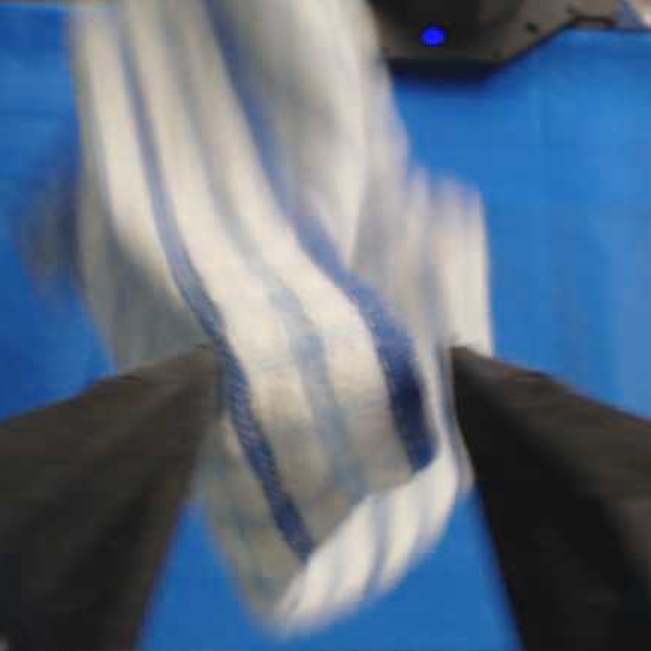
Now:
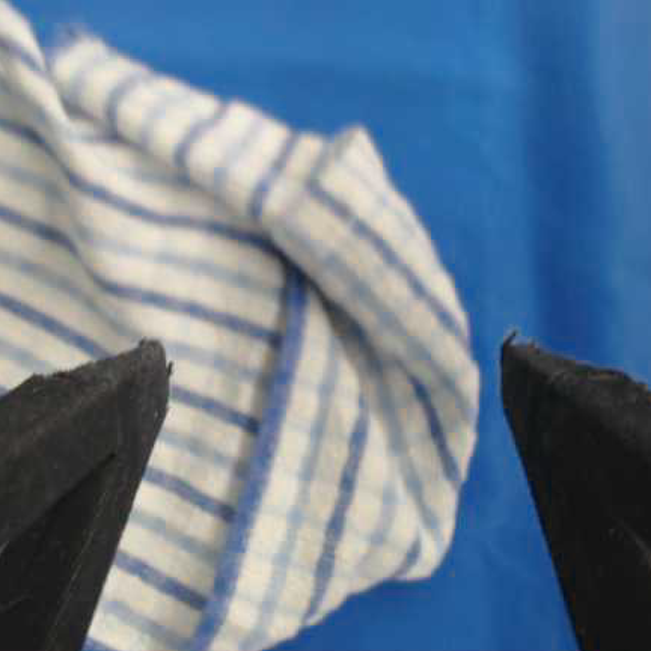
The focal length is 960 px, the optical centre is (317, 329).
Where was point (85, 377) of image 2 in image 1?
on the gripper
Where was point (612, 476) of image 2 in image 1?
on the gripper
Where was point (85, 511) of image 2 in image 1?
on the gripper
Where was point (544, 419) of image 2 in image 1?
on the gripper
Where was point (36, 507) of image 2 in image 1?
on the gripper
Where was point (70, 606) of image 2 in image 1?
on the gripper
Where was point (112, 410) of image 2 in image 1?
on the gripper
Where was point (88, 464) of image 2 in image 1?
on the gripper
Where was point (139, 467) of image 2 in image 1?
on the gripper
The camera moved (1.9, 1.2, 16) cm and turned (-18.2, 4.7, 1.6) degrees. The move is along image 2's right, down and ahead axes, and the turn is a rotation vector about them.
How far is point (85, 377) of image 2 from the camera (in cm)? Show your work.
In image 1: it moves with the camera, so can't triangulate
Estimated depth ≈ 14.0 cm
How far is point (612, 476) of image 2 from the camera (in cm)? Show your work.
In image 1: it moves with the camera, so can't triangulate
Estimated depth ≈ 11.1 cm
